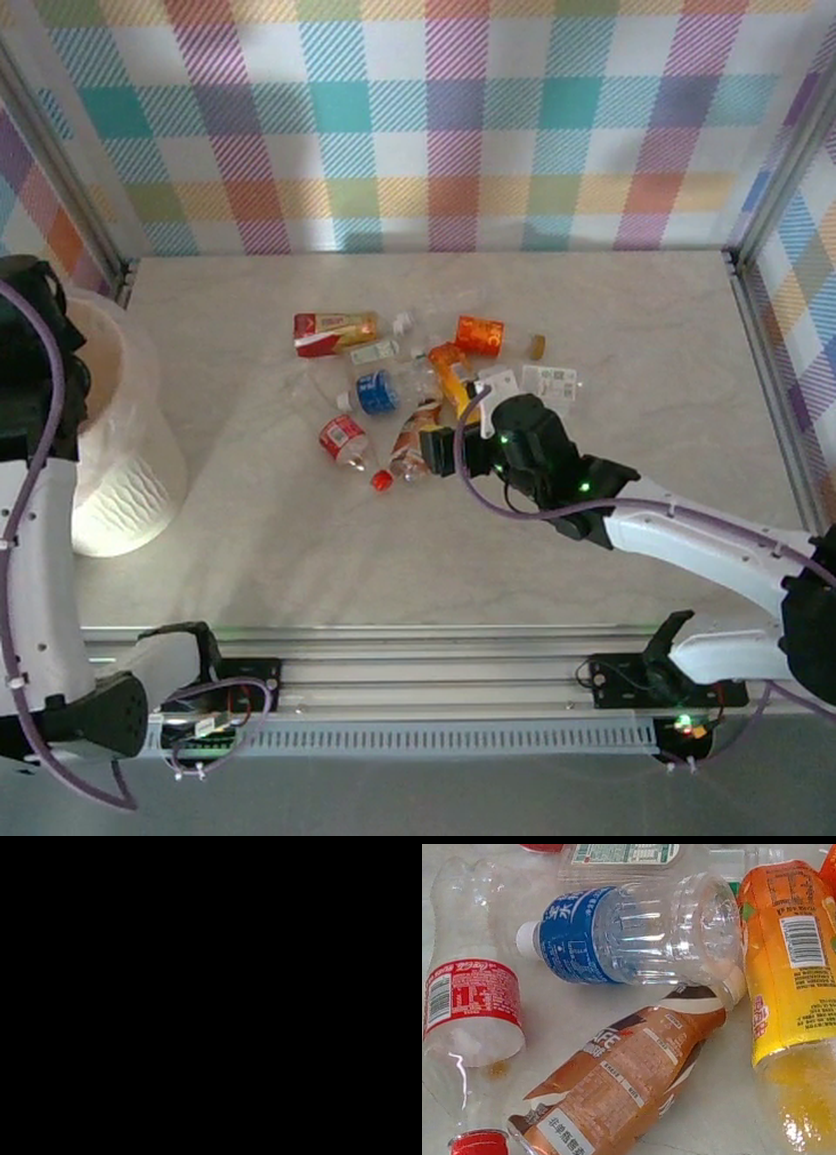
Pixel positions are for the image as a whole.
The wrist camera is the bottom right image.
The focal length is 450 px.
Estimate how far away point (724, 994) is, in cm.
27.6
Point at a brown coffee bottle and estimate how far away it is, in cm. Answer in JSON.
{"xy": [620, 1089], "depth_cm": 22.4}
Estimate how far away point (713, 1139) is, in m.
0.254
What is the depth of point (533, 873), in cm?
41.9
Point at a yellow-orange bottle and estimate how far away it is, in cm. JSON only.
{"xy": [803, 970], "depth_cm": 23.7}
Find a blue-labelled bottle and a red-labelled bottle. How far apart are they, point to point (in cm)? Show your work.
Blue-labelled bottle: at (632, 929), depth ~ 26.2 cm
Red-labelled bottle: at (473, 1016), depth ~ 26.3 cm
Offset in the image plane ~ 10.6 cm
Depth offset = 26.3 - 26.2 = 0.1 cm
Total distance = sqrt(offset in the image plane**2 + depth offset**2) = sqrt(10.6**2 + 0.1**2) = 10.6 cm
